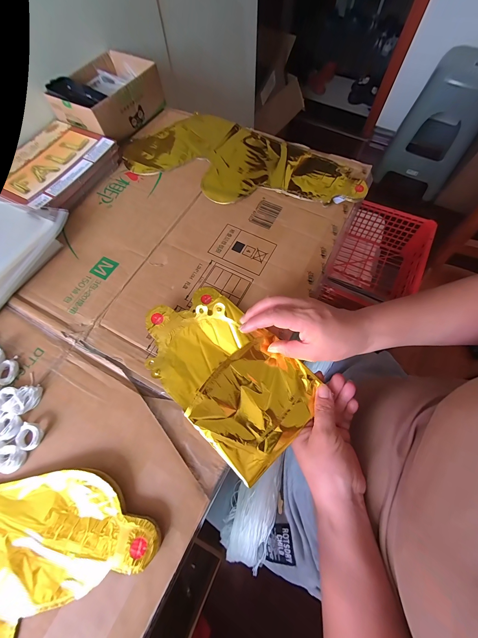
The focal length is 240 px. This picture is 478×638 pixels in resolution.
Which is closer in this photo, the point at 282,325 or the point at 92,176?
the point at 282,325

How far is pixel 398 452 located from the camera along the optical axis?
257 mm

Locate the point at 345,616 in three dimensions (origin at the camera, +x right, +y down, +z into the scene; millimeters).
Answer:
(90, 252, 207)

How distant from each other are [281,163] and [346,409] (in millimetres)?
434

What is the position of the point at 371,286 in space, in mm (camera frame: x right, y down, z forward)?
(436, -108, 804)

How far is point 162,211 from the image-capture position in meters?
0.42

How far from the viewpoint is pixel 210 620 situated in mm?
901

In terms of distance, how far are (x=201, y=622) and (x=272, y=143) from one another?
1.39m

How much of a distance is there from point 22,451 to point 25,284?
24.0cm

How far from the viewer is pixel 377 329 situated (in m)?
0.27

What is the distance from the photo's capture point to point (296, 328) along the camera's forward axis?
26.2cm

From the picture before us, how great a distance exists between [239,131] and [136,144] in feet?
0.68

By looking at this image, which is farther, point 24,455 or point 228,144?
point 228,144

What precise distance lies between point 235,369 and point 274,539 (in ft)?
0.91

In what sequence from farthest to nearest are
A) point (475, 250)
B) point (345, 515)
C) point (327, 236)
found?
point (475, 250)
point (327, 236)
point (345, 515)

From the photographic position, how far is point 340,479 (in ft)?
0.78

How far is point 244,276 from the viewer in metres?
0.37

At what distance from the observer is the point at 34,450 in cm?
28.1

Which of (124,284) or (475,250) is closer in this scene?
(124,284)

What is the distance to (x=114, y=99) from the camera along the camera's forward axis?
446 millimetres

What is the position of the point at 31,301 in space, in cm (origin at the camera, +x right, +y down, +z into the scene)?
(-30.8, -2.6, 36.2)

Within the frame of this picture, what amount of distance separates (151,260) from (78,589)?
14.67 inches

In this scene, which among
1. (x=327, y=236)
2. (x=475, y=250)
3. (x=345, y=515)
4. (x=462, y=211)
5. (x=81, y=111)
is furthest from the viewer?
(x=462, y=211)
